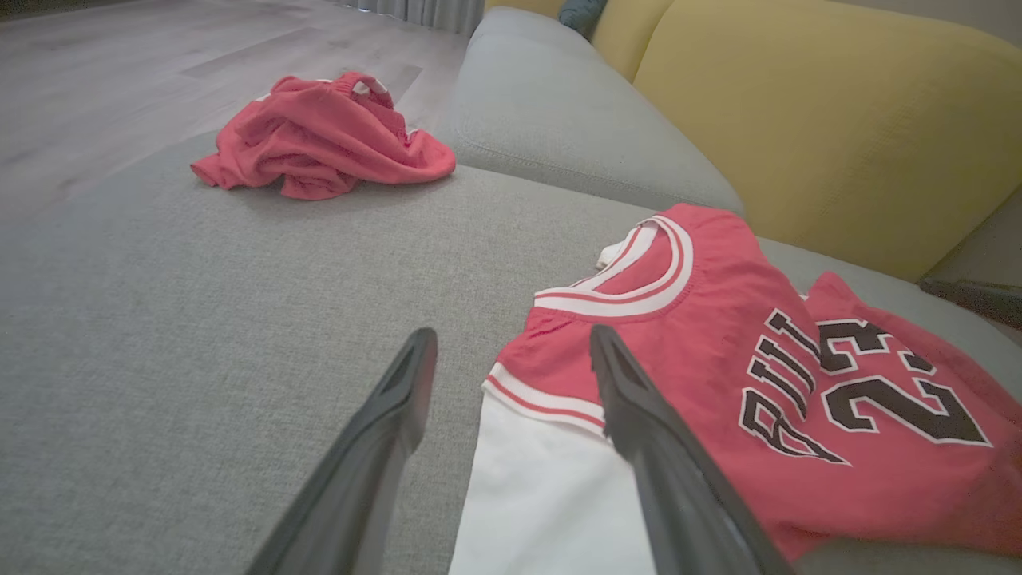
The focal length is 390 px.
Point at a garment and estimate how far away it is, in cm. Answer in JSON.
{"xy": [317, 134], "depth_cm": 27.6}
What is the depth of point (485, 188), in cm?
38.0
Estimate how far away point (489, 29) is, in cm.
146.5
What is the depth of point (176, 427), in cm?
16.0
